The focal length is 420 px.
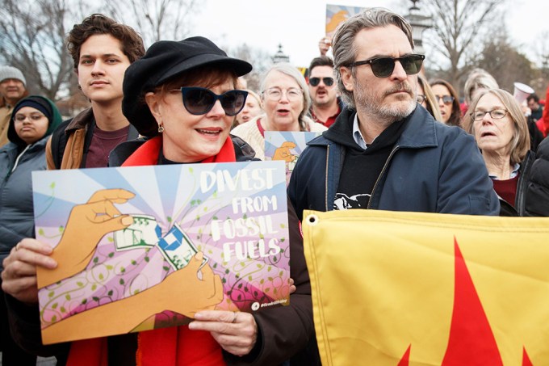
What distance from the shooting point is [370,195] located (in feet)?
6.61

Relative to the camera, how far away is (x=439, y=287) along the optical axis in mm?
1292

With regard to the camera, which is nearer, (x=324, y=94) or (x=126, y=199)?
(x=126, y=199)

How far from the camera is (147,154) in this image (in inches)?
74.1

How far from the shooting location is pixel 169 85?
1728 millimetres

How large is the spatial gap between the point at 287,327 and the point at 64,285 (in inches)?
29.7

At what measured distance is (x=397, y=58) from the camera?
7.06 ft

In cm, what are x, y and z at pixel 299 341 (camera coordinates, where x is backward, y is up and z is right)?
(-158, -59, 9)

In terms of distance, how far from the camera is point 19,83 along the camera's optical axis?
5879mm

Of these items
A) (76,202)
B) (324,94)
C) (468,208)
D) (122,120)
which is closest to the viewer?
(76,202)

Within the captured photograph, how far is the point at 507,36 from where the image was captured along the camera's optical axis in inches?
1374

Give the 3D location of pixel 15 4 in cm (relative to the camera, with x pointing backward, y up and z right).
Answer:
(-1703, 718, -1041)

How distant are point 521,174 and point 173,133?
2.78m

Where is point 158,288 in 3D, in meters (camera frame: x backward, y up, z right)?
(-1.36, -0.34, -0.37)

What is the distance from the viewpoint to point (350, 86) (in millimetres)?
2402

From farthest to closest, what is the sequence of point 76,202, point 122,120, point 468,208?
point 122,120
point 468,208
point 76,202

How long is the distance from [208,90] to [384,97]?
3.15 feet

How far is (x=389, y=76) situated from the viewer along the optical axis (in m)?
2.16

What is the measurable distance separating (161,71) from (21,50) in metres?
20.7

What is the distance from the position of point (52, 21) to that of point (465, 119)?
18.8 metres

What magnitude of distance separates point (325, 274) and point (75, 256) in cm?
78

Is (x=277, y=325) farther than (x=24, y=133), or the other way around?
(x=24, y=133)
